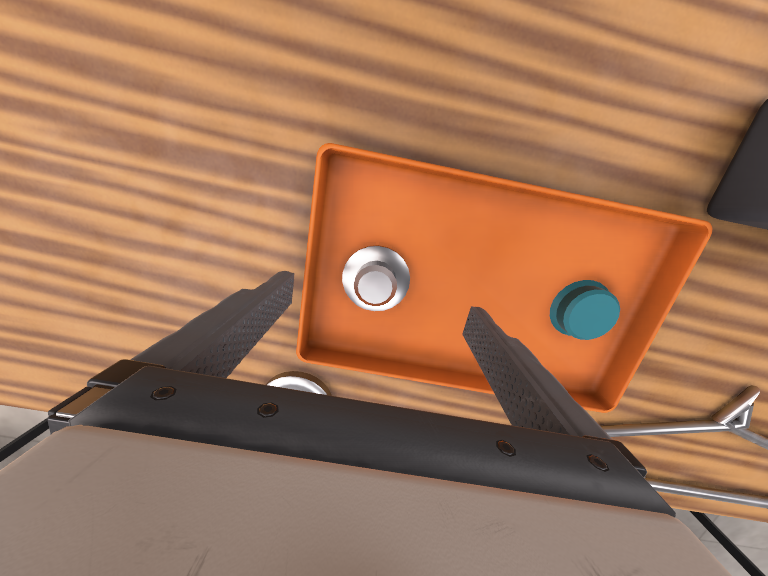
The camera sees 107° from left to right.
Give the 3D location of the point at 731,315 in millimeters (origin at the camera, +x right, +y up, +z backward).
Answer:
(326, -26, -265)

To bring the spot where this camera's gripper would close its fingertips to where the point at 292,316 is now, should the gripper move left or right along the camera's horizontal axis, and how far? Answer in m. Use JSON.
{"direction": "left", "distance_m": 0.085}

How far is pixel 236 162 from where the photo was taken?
228 mm

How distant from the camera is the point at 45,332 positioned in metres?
0.279

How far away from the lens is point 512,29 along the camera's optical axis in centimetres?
19.9

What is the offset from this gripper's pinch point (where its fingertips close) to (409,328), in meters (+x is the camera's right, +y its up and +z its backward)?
(0.026, -0.026, -0.061)

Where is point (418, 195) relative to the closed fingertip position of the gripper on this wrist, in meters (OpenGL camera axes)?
(0.030, 0.088, -0.023)

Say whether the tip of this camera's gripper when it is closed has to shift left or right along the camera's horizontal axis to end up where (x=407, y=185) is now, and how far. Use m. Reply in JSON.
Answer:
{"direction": "right", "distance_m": 0.021}

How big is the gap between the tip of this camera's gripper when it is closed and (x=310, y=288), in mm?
71

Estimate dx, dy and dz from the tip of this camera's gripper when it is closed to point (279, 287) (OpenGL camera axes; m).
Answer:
(-0.062, 0.012, 0.035)

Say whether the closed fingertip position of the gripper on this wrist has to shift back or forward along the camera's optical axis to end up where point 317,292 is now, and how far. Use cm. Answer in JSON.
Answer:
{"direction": "forward", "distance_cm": 5.0}

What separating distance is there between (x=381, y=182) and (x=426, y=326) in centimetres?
13.5

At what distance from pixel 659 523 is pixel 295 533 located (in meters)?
0.072

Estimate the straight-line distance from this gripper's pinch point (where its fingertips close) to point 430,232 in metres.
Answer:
0.079

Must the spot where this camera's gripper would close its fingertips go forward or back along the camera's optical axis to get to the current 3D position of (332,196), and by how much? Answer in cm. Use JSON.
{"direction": "forward", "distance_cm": 2.4}

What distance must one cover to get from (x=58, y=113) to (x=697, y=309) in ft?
1.861

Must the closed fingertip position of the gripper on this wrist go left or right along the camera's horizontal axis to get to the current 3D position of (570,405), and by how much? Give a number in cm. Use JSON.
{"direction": "right", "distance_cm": 7.5}

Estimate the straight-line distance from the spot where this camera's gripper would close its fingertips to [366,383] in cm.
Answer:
12.3

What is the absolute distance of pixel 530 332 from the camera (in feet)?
0.881

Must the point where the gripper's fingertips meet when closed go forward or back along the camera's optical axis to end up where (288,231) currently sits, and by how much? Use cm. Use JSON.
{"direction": "forward", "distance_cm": 3.7}
